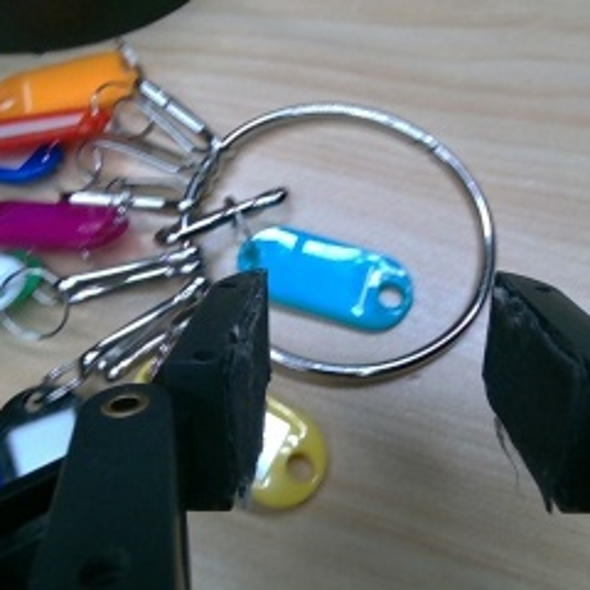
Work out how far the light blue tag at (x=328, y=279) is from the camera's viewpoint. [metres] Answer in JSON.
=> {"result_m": 0.142}
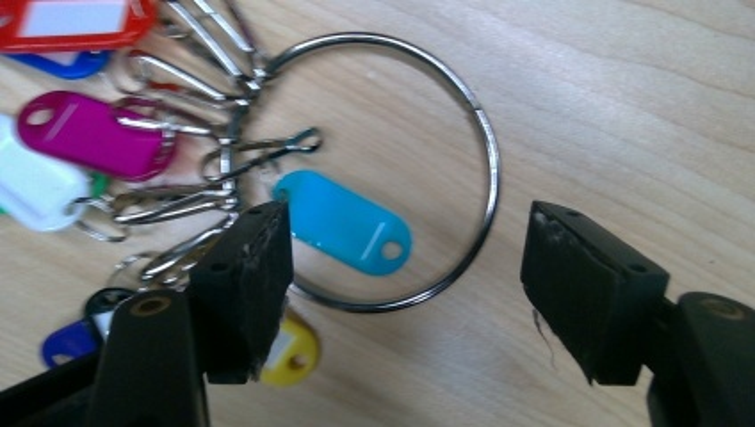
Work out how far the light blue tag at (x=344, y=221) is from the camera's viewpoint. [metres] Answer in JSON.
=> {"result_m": 0.124}
